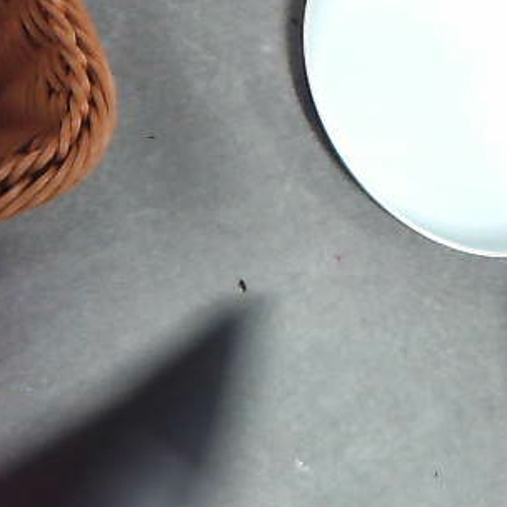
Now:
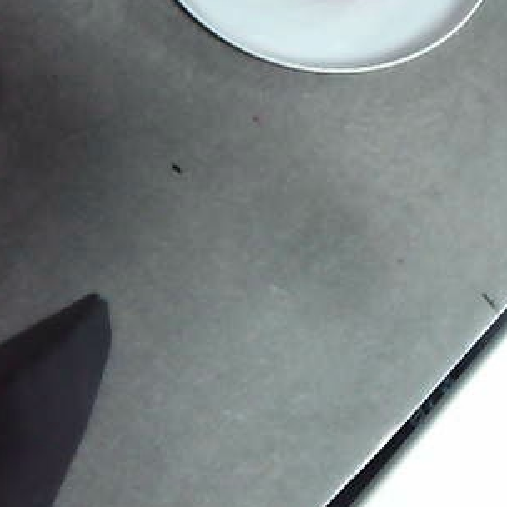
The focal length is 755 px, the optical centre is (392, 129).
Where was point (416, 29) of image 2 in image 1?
out of view
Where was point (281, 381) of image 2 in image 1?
out of view
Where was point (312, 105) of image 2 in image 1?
[399, 263]
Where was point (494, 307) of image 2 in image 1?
out of view
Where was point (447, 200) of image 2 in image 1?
[499, 418]
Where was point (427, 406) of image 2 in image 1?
out of view
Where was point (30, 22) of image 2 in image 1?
[147, 64]
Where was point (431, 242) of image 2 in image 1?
[472, 461]
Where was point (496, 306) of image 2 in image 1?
out of view
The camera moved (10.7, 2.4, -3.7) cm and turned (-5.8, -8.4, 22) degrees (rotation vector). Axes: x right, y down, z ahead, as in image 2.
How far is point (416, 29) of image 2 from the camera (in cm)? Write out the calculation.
Same point in image 1: out of view, so can't triangulate
Depth ≈ 39.2 cm
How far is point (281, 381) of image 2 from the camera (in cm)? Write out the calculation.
Same point in image 1: out of view, so can't triangulate
Depth ≈ 33.1 cm
